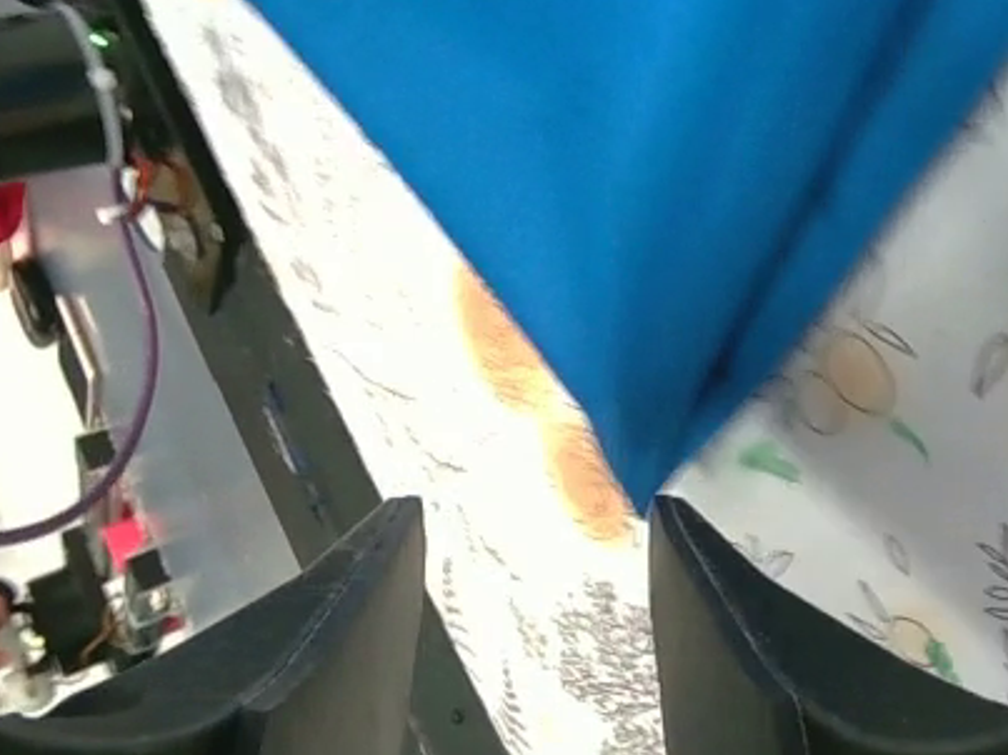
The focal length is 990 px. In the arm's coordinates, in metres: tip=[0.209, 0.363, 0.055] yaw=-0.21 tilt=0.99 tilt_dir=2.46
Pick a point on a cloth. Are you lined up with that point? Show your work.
Cloth: pixel (661, 38)
Going straight down, the gripper lands at: (676, 460)
Gap right in the image: about -0.012 m
Gap up in the image: about 0.066 m
Image right, in the arm's axes = (cos(yaw), sin(yaw)) = (cos(-0.21), sin(-0.21)) = (0.978, -0.208)
Image up, in the arm's axes = (-sin(yaw), cos(yaw)) = (0.208, 0.978)
Move = gap right * image right + gap up * image up = -0.012 * (0.978, -0.208) + 0.066 * (0.208, 0.978) = (0.002, 0.067) m
New position = tip + move = (0.209, 0.363) + (0.002, 0.067) = (0.211, 0.430) m
Distance to move = sqrt(0.002^2 + 0.067^2) = 0.067 m
Lined up (within 0.02 m)? 0.067 >= 0.02, so no
